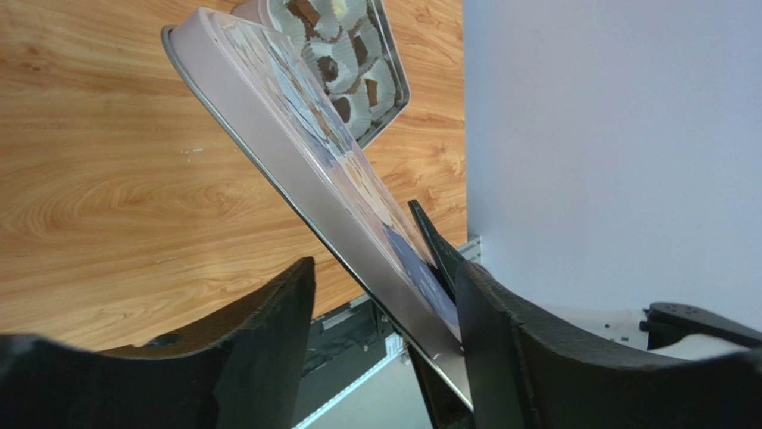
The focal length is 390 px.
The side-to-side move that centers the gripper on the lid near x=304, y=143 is 2.5 centimeters to the left.
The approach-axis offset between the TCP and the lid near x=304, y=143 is 1.4 centimeters.
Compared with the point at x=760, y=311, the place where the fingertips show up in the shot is higher.
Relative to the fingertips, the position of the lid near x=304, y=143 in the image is higher.
